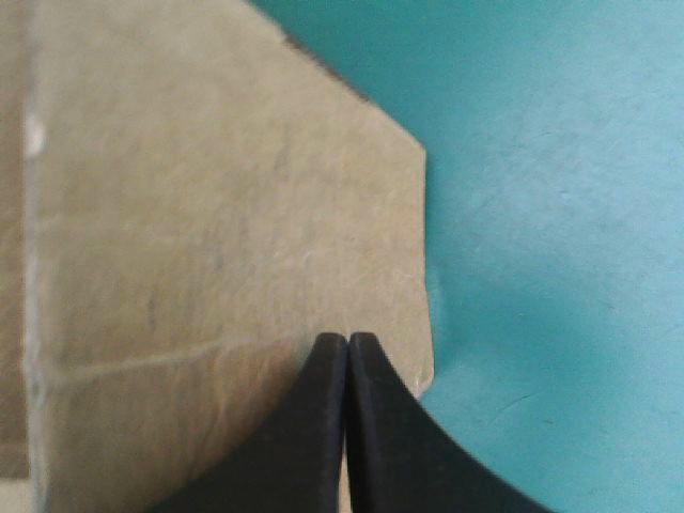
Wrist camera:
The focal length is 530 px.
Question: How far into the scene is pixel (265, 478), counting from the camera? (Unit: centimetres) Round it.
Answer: About 7 cm.

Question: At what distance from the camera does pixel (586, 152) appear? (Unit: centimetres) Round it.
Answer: Looks like 23 cm.

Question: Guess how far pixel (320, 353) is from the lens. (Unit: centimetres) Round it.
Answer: Roughly 11 cm.

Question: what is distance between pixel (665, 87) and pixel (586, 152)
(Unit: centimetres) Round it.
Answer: Around 4 cm, point to point.

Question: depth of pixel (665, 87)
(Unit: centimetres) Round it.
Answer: Close to 22 cm.

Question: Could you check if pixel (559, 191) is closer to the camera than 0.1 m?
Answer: No

